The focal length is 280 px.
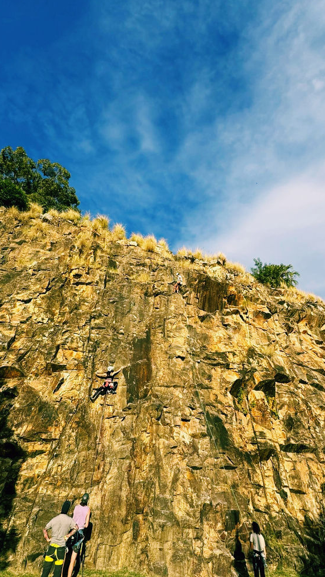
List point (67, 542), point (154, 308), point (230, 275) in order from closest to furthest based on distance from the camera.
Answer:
point (67, 542) → point (154, 308) → point (230, 275)

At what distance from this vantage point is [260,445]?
1248cm

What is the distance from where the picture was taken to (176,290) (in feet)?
52.2

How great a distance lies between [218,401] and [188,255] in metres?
9.69

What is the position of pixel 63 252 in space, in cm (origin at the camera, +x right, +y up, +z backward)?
(-535, 193, -1464)

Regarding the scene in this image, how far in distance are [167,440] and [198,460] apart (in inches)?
52.9

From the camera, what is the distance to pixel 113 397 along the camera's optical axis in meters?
11.4

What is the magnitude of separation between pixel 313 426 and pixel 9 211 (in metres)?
19.4

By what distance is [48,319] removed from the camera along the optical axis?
40.2 feet

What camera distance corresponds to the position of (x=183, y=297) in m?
16.0

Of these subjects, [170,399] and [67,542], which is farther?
[170,399]

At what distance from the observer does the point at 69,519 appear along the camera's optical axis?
7.36 meters

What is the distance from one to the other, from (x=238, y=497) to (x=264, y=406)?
4.17m

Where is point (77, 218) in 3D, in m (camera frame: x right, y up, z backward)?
(-5.36, 4.38, -17.04)

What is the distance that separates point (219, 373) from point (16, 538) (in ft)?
31.1

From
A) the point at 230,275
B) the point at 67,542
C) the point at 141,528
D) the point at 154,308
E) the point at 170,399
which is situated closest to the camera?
the point at 67,542

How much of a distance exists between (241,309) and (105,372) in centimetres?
920

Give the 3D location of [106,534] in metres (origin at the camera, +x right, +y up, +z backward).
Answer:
(-1.78, -7.78, -8.95)

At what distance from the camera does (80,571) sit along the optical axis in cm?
815

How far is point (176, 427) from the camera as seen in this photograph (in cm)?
1128

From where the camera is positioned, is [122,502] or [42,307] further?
[42,307]

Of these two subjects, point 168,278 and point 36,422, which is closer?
point 36,422

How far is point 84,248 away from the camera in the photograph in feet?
50.0
